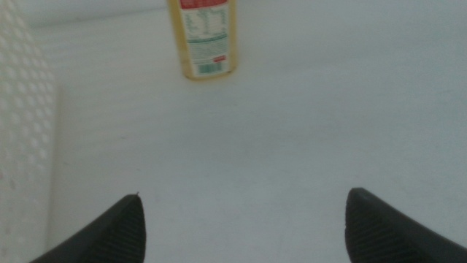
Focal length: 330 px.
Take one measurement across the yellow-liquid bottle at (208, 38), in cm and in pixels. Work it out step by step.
Real size ≈ 5.5 cm
Endpoints: (176, 40), (235, 38)
Size in pixels = √((235 − 176)² + (40 − 38)²) = 59 px
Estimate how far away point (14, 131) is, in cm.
23.3
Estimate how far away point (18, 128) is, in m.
0.241
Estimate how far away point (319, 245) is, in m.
0.252
